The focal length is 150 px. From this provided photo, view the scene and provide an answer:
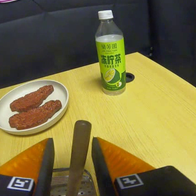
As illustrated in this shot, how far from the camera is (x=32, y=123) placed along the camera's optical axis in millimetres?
276

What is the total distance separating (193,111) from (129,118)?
5.31 inches

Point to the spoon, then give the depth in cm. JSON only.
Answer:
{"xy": [76, 174], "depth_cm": 10.8}

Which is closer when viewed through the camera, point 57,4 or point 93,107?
point 93,107

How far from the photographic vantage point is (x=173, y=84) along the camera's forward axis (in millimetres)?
341

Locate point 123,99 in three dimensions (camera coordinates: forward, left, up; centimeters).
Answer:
(32.7, -5.6, -0.4)

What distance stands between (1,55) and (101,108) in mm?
417

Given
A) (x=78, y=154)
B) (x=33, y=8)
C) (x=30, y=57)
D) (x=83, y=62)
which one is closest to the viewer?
(x=78, y=154)

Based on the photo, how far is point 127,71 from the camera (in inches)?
16.65

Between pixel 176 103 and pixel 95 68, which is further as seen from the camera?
pixel 95 68

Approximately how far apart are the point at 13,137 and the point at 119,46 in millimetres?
297

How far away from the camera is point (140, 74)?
0.40 m

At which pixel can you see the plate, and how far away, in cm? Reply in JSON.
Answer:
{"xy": [2, 110], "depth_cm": 33.1}

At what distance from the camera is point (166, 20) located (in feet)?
1.93

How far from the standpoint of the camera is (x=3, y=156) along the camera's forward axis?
0.22 meters

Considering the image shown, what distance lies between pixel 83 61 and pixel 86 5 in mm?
267

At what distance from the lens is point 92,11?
0.50 m

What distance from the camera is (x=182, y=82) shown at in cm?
34.1

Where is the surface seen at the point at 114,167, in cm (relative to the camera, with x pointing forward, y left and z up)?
(9.7, -1.4, -5.8)

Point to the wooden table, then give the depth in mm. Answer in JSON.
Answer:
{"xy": [166, 124], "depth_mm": 249}
